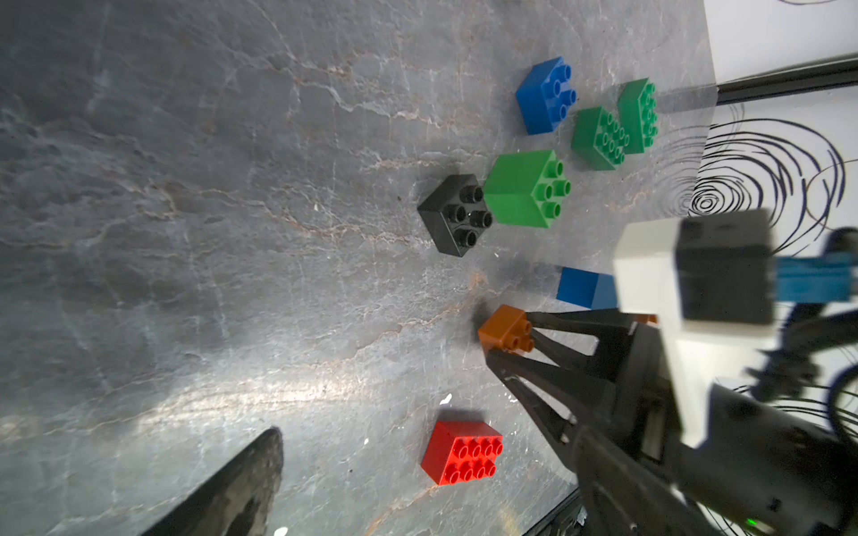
in gripper frame, up/down to the blue brick? Answer: Estimate: 0.096 m up.
Quick one: lateral offset from the jaws to the blue brick? Answer: Looks like 0.078 m to the right.
what's the forward distance to the blue brick from the fingertips along the approach axis Answer: 0.159 m or so.
